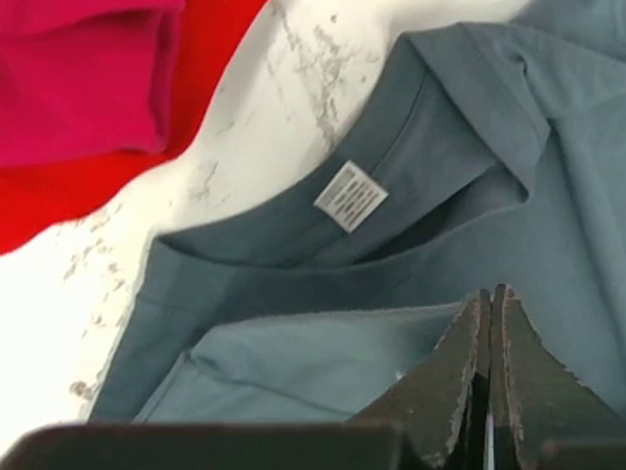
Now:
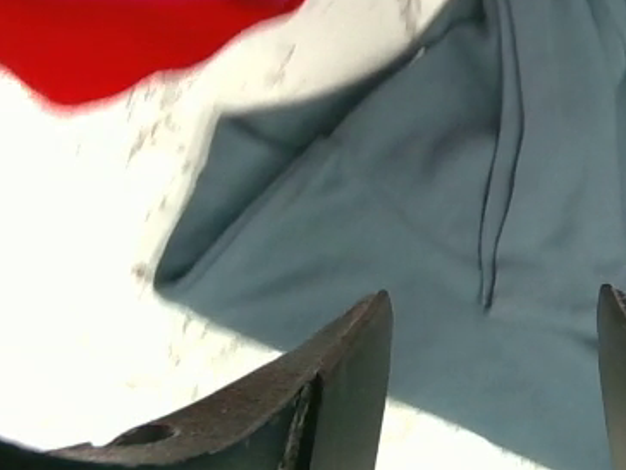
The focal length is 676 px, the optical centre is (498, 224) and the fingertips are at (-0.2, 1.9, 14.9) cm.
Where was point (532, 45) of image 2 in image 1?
[446, 140]
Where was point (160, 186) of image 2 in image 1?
[94, 305]
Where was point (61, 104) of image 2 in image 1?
out of view
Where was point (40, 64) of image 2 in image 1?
out of view
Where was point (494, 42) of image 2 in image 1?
[413, 139]
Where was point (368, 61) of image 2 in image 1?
[290, 170]
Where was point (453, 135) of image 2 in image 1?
[381, 229]
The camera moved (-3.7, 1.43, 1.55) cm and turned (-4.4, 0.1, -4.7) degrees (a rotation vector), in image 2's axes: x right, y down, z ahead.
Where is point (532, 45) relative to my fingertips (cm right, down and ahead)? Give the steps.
Same point in image 1: (446, 140)
Lens distortion: small
Corrected for the turn = (446, 140) rotated by (4.4, -0.1, 4.7) degrees = (453, 83)
Shift in x = 453 − 532 = -79 px
Pixels from centre = 453 − 498 = -45 px
Depth = (focal length × move right − pixels from centre × move ahead) ÷ shift = (676 × (-3.7) − (-45) × 1.55) ÷ (-79) = (-2501.2 − (-69.75)) ÷ (-79) = -2431.45 ÷ (-79) = 30.8 cm
Right of the camera = (x − centre x) × depth ÷ focal length = (532 − 498) × 30.8 ÷ 676 = 1.5 cm
Down from the camera = (y − centre y) × depth ÷ focal length = (45 − 224) × 30.8 ÷ 676 = -8.2 cm
From the fingertips = (right, down, depth) − fingertips = (1.5, -8.2, 30.8) − (-0.2, 1.9, 14.9) = (1.7, -10.1, 15.9) cm
Between the fingers? no
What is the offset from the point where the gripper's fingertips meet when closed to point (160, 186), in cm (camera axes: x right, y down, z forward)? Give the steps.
Same point in image 1: (94, 305)
Lens distortion: small
Corrected for the turn = (94, 305) rotated by (4.4, -0.1, 4.7) degrees = (91, 220)
Shift in x = 91 − 160 = -69 px
Pixels from centre = 91 − 498 = -407 px
Depth = (focal length × move right − pixels from centre × move ahead) ÷ shift = (676 × (-3.7) − (-407) × 1.55) ÷ (-69) = (-2501.2 − (-630.85)) ÷ (-69) = -1870.35 ÷ (-69) = 27.1 cm
Right of the camera = (x − centre x) × depth ÷ focal length = (160 − 498) × 27.1 ÷ 676 = -13.6 cm
Down from the camera = (y − centre y) × depth ÷ focal length = (186 − 224) × 27.1 ÷ 676 = -1.5 cm
From the fingertips = (right, down, depth) − fingertips = (-13.6, -1.5, 27.1) − (-0.2, 1.9, 14.9) = (-13.4, -3.4, 12.2) cm
Between the fingers? no
